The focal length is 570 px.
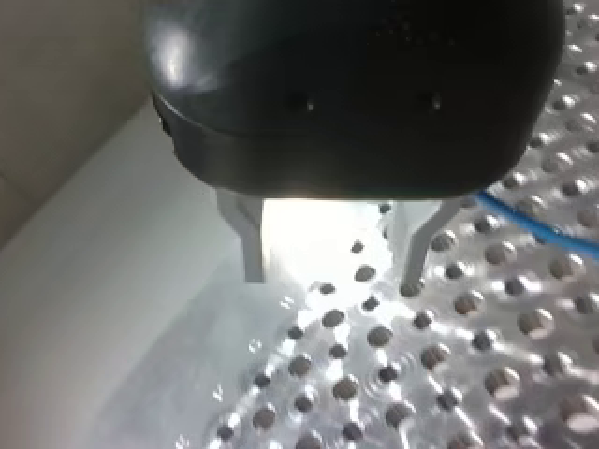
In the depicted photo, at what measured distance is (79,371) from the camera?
1411 millimetres

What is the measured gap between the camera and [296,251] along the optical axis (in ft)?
0.728

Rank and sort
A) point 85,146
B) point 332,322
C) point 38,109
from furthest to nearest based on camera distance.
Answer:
point 85,146
point 38,109
point 332,322

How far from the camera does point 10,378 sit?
1.537 metres

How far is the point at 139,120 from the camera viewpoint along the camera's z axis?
94.23 inches

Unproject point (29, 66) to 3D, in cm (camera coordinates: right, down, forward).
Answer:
(-103.2, -60.3, 218.5)

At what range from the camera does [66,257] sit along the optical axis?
186.1 cm

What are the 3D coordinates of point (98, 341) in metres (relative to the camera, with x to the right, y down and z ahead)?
(-0.520, 0.302, 1.456)

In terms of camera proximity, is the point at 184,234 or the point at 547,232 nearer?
the point at 547,232

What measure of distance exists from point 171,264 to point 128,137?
3.181ft

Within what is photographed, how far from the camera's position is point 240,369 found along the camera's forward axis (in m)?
0.195

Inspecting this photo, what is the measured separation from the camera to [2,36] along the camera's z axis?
2.114 metres

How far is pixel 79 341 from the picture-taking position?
4.923 feet

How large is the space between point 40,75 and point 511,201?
2365 mm

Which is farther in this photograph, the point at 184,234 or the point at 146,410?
the point at 184,234

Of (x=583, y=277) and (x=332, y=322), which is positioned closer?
(x=583, y=277)

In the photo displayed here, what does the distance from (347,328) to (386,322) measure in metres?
0.013

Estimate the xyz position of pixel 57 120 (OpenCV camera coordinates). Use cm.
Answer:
(-97.1, -41.6, 228.6)

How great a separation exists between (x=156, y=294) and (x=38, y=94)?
1.200 metres

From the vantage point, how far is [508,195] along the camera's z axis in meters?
0.191

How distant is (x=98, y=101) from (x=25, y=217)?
0.560 metres

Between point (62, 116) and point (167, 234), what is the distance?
0.972 m

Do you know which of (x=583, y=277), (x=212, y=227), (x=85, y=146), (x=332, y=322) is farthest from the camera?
(x=85, y=146)
